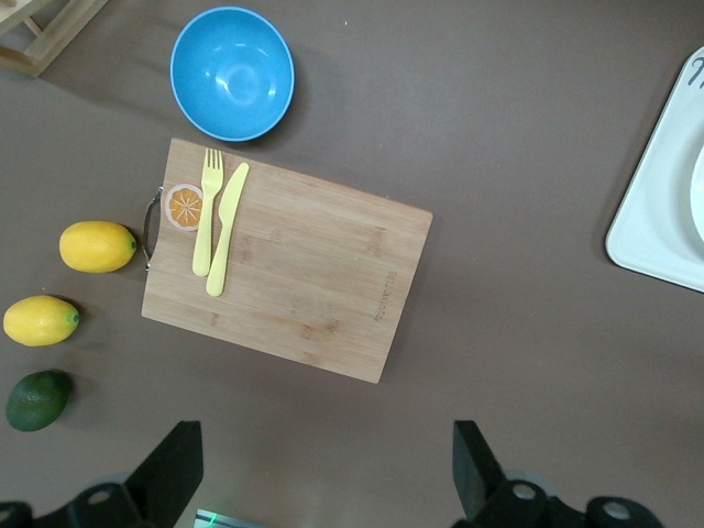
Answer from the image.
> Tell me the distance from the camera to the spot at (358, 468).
0.617 m
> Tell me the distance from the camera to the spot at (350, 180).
0.528 m
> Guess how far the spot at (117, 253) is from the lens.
0.518 m
